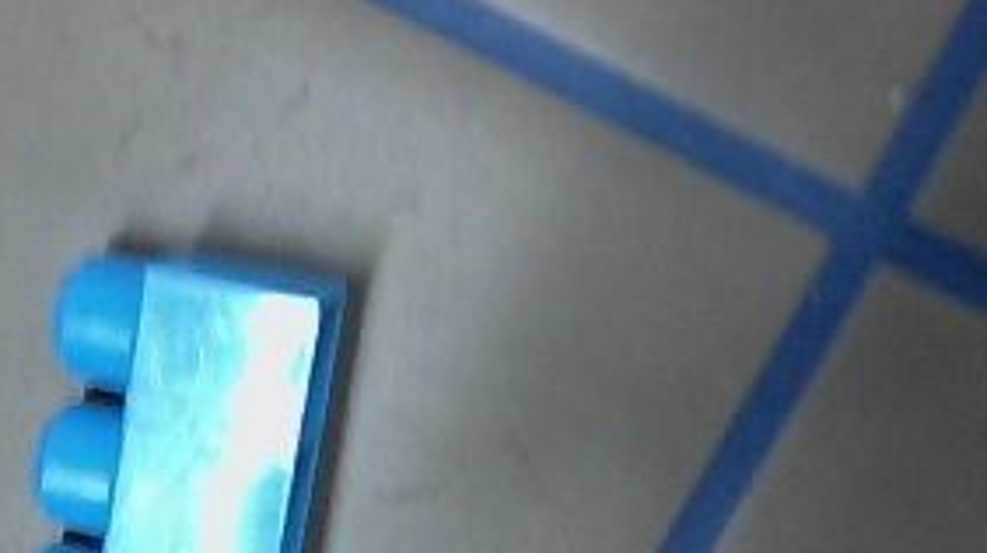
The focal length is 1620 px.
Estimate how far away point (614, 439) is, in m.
0.336
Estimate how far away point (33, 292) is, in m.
0.355
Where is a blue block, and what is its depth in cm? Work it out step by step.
Location: (183, 467)
Edge pixels: (38, 471), (311, 514)
Size in the image = sqrt((311 - 38)^2 + (514 - 471)^2) = 276 px
Actual size ≈ 5.7 cm
Distance from the camera = focal length * actual size / size in the image = 1620 * 5.7 / 276 = 33.5 cm
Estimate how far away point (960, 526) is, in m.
0.326
